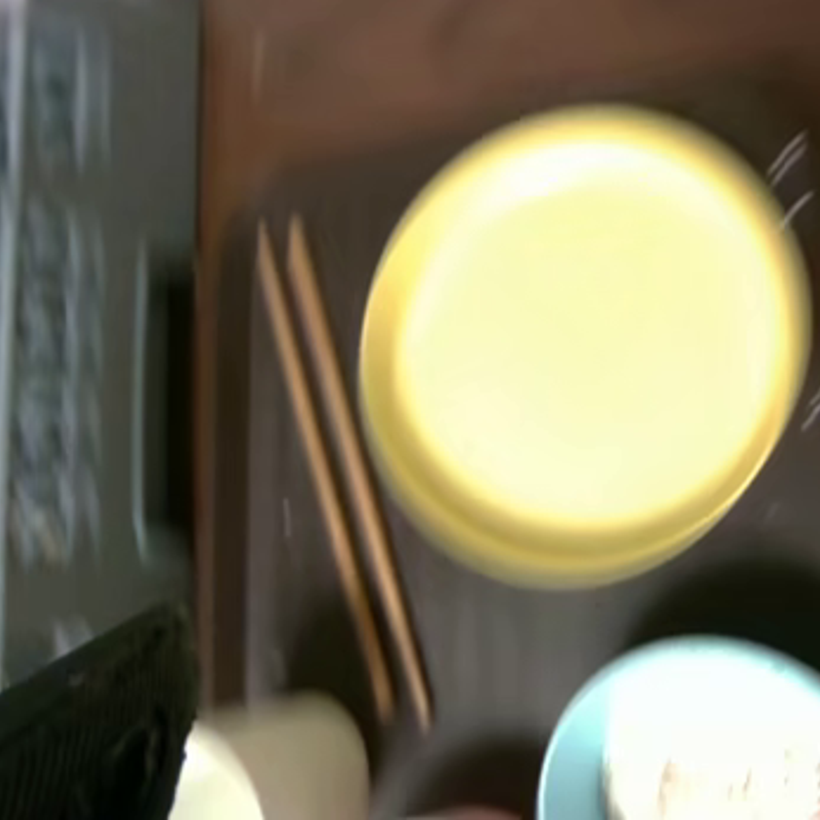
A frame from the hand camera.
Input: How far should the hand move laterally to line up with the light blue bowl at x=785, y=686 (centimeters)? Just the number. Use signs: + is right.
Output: +9.9
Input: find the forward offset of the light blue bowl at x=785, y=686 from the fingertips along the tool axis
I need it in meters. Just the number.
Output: 0.139
